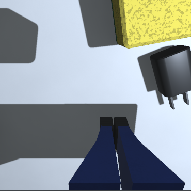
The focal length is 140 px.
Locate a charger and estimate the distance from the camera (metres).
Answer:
(174, 72), 0.099 metres

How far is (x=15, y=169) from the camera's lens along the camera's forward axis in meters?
0.17

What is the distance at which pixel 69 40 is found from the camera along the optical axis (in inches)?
4.43

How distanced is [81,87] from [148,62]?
64mm

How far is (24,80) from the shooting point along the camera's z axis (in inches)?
5.03

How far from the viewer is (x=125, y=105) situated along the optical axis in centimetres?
13.5

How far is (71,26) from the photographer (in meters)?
0.11

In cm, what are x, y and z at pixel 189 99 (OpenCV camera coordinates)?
(9.2, 0.3, 13.0)

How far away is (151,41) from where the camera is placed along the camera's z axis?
73 millimetres

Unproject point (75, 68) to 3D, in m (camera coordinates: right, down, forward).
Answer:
(-0.017, -0.024, 0.122)

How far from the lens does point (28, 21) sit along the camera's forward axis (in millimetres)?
108

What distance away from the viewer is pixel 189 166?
16.6 cm

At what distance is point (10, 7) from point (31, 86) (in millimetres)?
64
